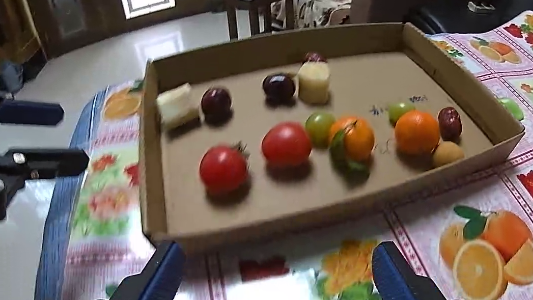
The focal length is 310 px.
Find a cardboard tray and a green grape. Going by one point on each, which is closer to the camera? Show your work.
Cardboard tray: at (379, 63), depth ≈ 33.4 cm
Green grape: at (319, 123), depth ≈ 23.5 cm
Comparison: 23.5 < 33.4
Closer: green grape
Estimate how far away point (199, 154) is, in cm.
24.5
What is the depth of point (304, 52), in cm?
33.3
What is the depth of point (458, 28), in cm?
108.8
